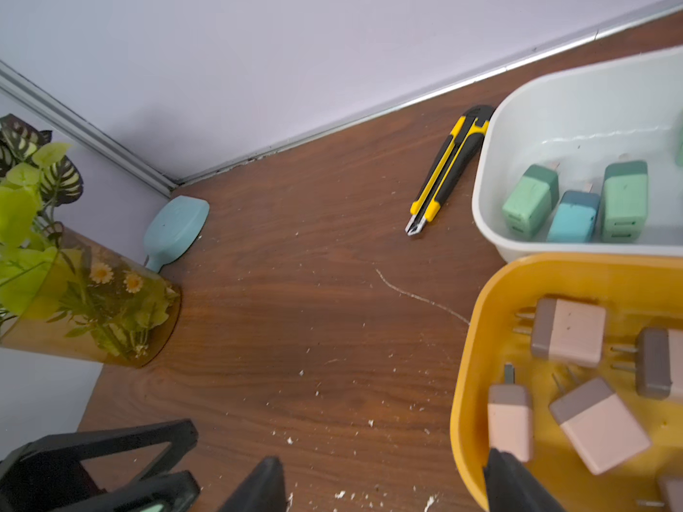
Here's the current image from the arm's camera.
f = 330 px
Question: Swinging the camera left or right: which one points it more away from the teal plug at (x=529, y=204)? Answer in JSON.
Answer: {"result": "left"}

Question: The teal plug at (x=529, y=204) gets reached by a sideways scan starting at the image centre if the scan goes which way, left or right? Answer in JSON.
Answer: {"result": "right"}

